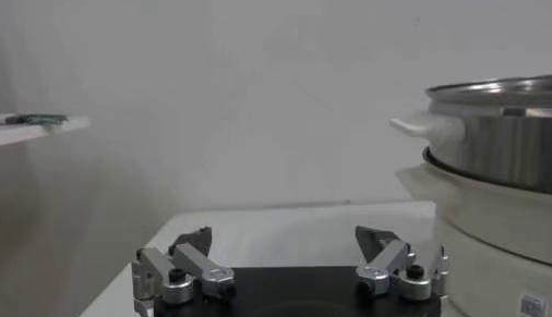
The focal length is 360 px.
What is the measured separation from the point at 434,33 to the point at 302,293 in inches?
23.20

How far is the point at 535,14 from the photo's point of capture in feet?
1.945

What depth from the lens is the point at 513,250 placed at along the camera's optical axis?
0.291 metres

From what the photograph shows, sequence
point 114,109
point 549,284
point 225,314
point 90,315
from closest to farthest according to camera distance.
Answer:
point 225,314, point 549,284, point 90,315, point 114,109

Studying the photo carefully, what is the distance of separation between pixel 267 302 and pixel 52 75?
728mm

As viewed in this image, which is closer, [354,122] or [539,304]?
[539,304]

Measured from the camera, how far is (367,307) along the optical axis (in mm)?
147

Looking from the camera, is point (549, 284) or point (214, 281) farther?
point (549, 284)

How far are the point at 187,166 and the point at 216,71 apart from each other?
19.4cm

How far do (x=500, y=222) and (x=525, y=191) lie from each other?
0.129 ft

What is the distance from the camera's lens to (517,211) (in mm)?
278

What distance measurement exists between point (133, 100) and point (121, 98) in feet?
0.082

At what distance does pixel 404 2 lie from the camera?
605 mm

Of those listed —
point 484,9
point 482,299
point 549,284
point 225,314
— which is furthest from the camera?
point 484,9

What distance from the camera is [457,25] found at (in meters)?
0.606

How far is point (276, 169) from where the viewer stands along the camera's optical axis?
0.690 m

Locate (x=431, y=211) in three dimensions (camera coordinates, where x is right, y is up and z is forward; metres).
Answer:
(0.264, -0.090, 0.618)

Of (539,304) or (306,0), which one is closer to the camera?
(539,304)

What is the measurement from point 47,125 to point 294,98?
395mm

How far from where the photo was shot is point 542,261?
278 millimetres

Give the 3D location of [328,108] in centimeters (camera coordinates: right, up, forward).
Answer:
(9.6, 9.2, 65.6)

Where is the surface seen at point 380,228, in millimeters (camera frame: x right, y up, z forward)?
(163, -109, 571)

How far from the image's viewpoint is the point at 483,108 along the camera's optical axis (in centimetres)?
28.4
